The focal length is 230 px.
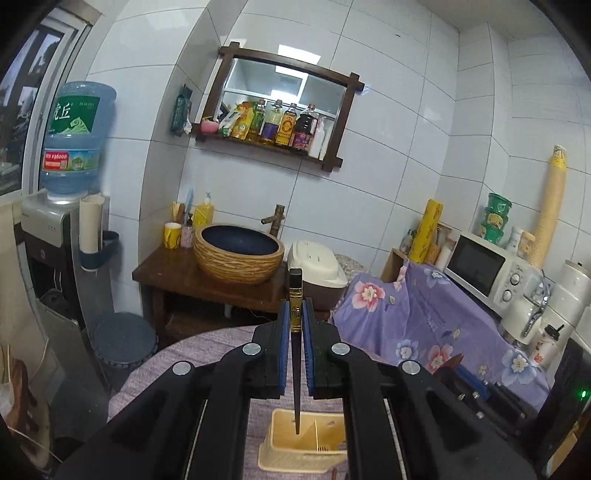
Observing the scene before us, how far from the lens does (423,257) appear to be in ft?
3.69

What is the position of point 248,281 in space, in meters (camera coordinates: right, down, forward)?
(-0.178, 0.124, 0.830)

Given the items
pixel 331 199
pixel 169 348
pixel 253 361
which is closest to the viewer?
pixel 253 361

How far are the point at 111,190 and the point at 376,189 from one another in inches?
50.92

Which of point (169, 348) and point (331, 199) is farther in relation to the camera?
point (331, 199)

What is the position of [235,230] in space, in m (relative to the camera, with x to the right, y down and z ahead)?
(-0.293, -0.081, 1.062)

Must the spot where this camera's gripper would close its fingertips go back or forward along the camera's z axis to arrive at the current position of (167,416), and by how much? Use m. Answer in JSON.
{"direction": "back", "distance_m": 0.089}

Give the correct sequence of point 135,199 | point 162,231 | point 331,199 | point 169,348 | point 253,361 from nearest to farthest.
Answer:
1. point 253,361
2. point 169,348
3. point 135,199
4. point 162,231
5. point 331,199

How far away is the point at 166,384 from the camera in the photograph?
54 millimetres

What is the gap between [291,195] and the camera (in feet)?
3.77

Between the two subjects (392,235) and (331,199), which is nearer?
(331,199)

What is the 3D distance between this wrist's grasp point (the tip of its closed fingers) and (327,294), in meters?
0.69

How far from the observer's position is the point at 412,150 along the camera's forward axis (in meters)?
1.14

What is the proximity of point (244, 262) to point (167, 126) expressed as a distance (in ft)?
2.03

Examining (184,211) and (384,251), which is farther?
(384,251)

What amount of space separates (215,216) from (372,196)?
86.4 cm

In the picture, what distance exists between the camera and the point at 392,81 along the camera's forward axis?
97.0 centimetres

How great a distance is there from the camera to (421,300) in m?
0.98

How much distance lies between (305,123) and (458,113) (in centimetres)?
109.4

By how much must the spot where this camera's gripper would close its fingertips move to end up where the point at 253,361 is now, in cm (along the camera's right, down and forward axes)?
(-1.5, 0.6, -5.8)

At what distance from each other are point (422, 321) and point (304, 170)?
95.4 cm

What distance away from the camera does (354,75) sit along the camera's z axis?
913mm

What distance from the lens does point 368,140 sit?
109.0cm

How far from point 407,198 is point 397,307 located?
2.255ft

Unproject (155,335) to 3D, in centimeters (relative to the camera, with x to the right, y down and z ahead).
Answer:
(-57.7, 36.1, 75.0)

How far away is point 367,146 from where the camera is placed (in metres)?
1.10

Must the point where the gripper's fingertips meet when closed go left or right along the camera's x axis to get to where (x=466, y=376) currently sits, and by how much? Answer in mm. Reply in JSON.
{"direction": "right", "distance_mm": 154}
